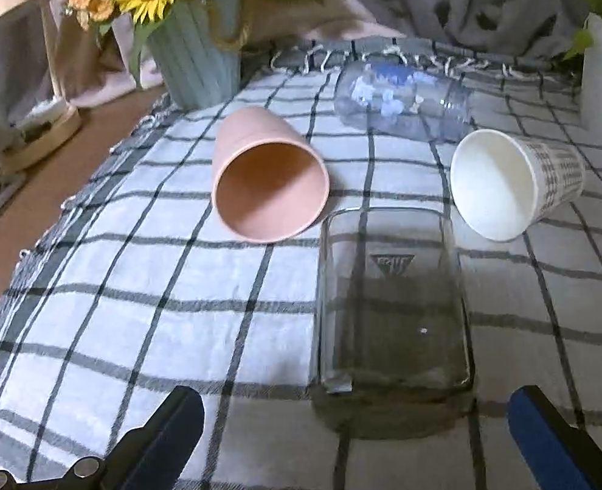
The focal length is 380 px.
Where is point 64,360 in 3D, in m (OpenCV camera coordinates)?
(-0.157, 0.068, 0.199)

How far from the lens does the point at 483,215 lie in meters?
0.227

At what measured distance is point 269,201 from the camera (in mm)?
277

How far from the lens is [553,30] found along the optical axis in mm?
413

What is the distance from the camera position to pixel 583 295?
0.596ft

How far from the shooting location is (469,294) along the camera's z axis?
0.197 metres

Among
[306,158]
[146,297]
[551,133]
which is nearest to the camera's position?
[146,297]

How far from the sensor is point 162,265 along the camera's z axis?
24.9cm

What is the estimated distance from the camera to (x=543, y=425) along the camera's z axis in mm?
71

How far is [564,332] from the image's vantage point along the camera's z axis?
0.166 m

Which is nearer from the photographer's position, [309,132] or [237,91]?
[309,132]

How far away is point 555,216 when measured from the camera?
0.237m

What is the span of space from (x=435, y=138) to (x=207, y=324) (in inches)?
9.99

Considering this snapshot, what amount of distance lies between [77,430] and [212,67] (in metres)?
0.420

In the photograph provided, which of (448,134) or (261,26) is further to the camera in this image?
(261,26)

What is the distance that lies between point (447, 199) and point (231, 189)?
15.6 cm

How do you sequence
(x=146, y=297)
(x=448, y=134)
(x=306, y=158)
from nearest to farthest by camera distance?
(x=146, y=297), (x=306, y=158), (x=448, y=134)

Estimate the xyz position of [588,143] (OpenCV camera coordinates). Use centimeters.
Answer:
(32.2, -12.8, 32.4)

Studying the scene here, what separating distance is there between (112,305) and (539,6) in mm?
590

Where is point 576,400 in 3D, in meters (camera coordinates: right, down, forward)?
(0.136, 0.076, 0.136)

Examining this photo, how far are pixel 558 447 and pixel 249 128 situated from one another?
23.2 cm

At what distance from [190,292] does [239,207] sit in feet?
0.225

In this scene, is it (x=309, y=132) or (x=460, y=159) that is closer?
(x=460, y=159)
